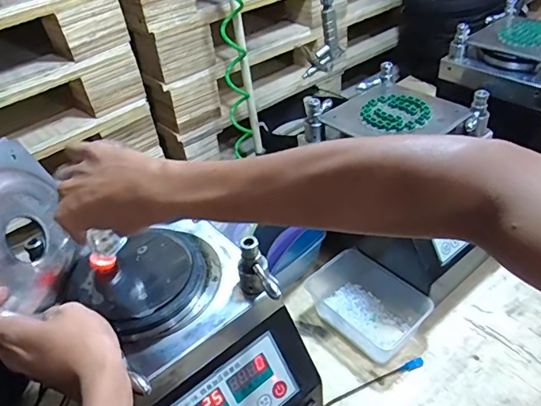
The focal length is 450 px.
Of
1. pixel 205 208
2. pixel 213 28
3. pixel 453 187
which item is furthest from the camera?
pixel 213 28

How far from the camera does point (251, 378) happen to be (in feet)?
1.665

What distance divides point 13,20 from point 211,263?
558mm

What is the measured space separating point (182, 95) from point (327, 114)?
0.430 m

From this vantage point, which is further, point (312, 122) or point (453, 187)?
point (312, 122)

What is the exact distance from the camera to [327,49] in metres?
0.833

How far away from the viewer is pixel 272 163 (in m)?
0.331

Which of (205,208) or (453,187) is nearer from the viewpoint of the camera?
(453,187)

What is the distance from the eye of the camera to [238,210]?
352 mm

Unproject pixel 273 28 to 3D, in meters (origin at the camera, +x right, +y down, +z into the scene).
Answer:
(0.008, -0.459, 1.186)

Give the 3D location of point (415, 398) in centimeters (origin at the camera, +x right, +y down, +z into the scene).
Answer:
(20.5, 27.5, 62.8)

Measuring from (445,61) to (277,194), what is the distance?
731 millimetres

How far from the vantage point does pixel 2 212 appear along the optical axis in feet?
1.514

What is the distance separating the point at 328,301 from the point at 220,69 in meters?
0.597

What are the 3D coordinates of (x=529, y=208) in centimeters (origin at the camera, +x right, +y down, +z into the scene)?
(14.8, 0.3, 25.8)

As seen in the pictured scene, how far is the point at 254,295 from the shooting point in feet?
1.635

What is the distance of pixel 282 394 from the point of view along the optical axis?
522mm

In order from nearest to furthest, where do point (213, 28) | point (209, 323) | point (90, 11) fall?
point (209, 323)
point (90, 11)
point (213, 28)

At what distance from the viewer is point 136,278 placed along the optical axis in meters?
0.523

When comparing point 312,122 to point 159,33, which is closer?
point 312,122

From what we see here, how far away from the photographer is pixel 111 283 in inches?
20.46

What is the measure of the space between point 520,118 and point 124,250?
0.756 metres

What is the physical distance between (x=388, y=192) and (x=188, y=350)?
0.907 ft
